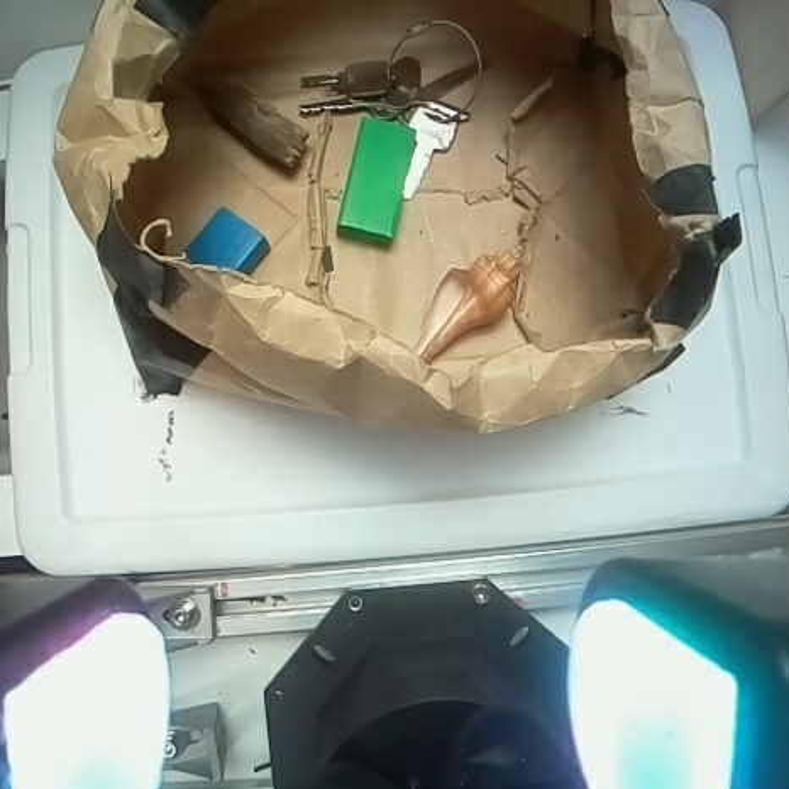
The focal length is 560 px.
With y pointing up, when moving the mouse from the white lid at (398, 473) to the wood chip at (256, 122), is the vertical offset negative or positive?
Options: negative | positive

positive

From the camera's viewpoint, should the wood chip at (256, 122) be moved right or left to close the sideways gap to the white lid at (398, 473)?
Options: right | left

right

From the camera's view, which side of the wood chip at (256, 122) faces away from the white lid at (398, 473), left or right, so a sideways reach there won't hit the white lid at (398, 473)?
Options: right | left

left

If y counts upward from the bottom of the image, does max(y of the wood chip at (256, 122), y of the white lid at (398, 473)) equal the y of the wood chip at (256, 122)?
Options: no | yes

yes

